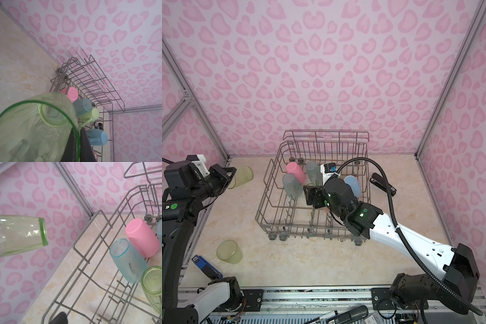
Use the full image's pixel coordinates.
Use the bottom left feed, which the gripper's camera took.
What's the range from the camera to the spot at pixel (45, 173)? Tell me briefly. Maybe 69.4 cm.
Where along the depth axis is the spot at pixel (123, 308), counting from the camera? Tell me briefly. Close to 35.2 cm.
Work out how far the spot at pixel (127, 277) is from the camera's viewpoint. Answer in a sentence. I'd say 33.9 cm.
depth of the spot at pixel (106, 255)
Tell me briefly. 54.1 cm, roughly.
how far is it the spot at pixel (127, 277) to the spot at pixel (106, 255)
Tell me briefly. Close to 20.8 cm.
I'm trying to tell which is farther from the camera, the spot at pixel (101, 184) or the spot at pixel (102, 286). Answer in a sentence. That would be the spot at pixel (101, 184).
Work out how far the spot at pixel (31, 294) is from the camera's viewpoint. Answer in a sentence. That's 71.6 cm.
What is the true 3D distance from the spot at pixel (31, 294) to the spot at pixel (102, 286)? Answer in a sentence. I get 40.6 cm.
